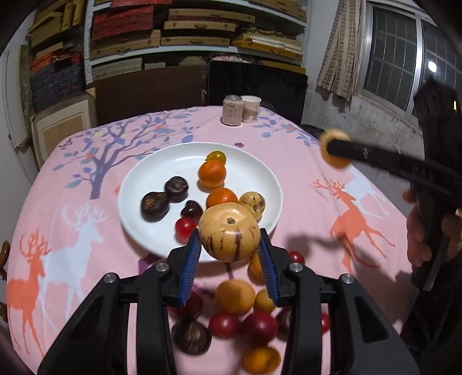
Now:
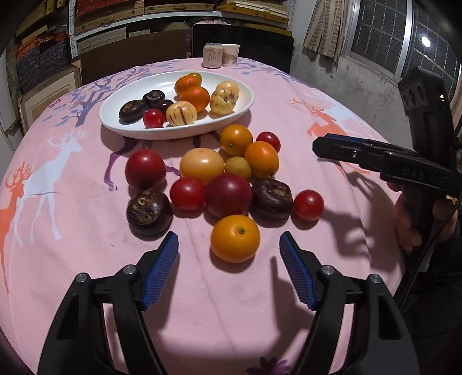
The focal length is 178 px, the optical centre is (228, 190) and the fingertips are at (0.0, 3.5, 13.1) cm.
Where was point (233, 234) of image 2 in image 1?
[262, 365]
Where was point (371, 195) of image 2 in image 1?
[380, 289]
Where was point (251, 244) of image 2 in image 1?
[273, 367]
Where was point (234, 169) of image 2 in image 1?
[264, 304]
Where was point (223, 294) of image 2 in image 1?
out of view
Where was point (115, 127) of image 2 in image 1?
[138, 236]
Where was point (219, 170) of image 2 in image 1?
[250, 305]
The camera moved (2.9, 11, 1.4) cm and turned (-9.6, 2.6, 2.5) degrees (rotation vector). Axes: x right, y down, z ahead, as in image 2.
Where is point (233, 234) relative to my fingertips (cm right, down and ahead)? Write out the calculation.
In image 1: (262, 365)
Lens distortion: too large to triangulate
Depth ~ 11.0 cm
Right of the camera = (x - centre x) * depth / focal length = (233 - 228) * 11.0 / 178 = 0.3 cm
Down from the camera = (y - centre y) * depth / focal length = (234 - 190) * 11.0 / 178 = 2.7 cm
Offset = (right, down, depth) - fingertips = (0.3, 2.7, 11.0) - (0.0, 3.5, 13.1) = (0.3, -0.8, -2.1) cm
Between the fingers? maybe
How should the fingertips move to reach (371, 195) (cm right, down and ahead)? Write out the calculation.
In image 1: (380, 289)
Lens distortion: too large to triangulate
Depth ~ 18.3 cm
Right of the camera ~ 19.3 cm
Down from the camera ~ 0.7 cm
Offset = (right, down, depth) - fingertips = (19.3, 0.7, 18.3) - (0.0, 3.5, 13.1) = (19.3, -2.8, 5.2) cm
Between the fingers? no
